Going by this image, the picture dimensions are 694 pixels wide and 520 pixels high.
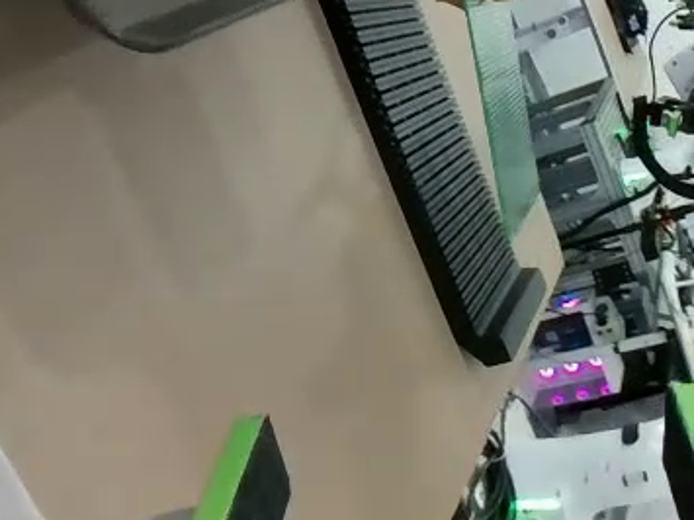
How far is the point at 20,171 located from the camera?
12.94 inches

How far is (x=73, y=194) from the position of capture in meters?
0.355

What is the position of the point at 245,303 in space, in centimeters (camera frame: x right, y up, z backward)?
(-6.5, -2.8, -44.9)

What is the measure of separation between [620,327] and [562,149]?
76.2cm

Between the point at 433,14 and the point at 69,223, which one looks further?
the point at 433,14

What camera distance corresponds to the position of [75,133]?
1.196 ft

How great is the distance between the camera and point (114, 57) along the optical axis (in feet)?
1.305

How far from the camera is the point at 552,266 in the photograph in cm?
99.0

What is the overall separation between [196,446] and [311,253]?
0.611ft

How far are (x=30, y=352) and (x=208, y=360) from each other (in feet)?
0.396

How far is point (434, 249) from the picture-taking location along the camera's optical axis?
661mm

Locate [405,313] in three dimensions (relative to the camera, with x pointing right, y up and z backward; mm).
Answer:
(50, -47, -615)

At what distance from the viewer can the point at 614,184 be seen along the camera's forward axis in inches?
91.70

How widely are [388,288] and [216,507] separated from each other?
0.483m

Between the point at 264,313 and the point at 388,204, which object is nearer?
the point at 264,313

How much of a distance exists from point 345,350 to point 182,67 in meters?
0.235

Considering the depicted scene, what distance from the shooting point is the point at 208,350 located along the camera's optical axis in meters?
0.413

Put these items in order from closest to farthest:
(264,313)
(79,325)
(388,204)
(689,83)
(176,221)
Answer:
(79,325) < (176,221) < (264,313) < (388,204) < (689,83)

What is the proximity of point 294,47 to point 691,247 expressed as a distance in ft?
7.589

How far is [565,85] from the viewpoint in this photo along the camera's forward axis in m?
3.616

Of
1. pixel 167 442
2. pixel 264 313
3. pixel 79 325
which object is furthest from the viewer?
pixel 264 313

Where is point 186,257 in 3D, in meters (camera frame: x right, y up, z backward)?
(-0.096, 0.001, -0.417)

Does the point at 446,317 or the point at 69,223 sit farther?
the point at 446,317
